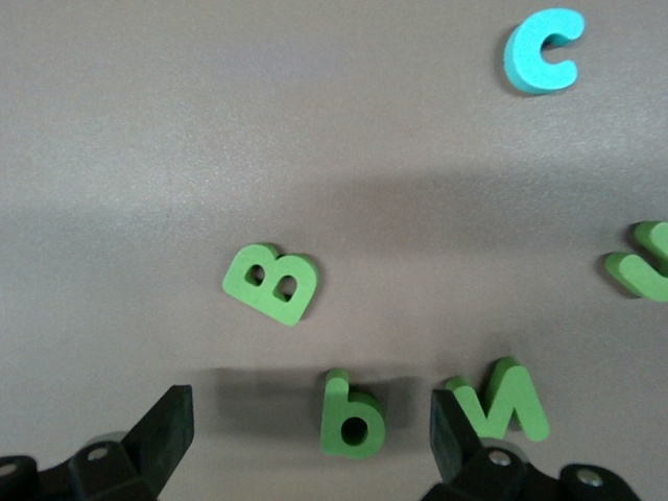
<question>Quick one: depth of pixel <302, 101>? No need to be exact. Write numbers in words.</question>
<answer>fourteen centimetres</answer>
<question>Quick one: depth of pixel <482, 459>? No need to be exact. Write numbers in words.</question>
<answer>ten centimetres</answer>
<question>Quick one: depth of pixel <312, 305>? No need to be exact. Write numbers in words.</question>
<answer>fifteen centimetres</answer>
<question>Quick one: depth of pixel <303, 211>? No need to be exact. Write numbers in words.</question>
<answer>fifteen centimetres</answer>
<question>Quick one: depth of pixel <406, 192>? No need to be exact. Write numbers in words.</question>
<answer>fifteen centimetres</answer>
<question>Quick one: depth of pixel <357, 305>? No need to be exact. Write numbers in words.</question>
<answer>fifteen centimetres</answer>
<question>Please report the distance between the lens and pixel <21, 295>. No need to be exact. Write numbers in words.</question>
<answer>sixteen centimetres</answer>
